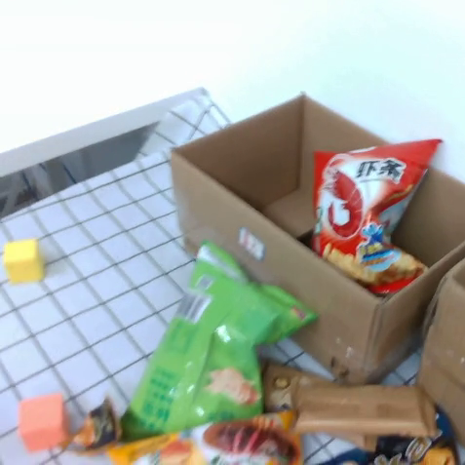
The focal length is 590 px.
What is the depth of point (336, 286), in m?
0.521
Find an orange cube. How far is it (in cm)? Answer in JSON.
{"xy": [42, 421], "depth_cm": 51.8}
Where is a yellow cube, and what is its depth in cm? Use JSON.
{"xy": [21, 261], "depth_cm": 66.0}
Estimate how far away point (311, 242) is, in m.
0.745
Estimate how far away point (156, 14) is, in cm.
89.0
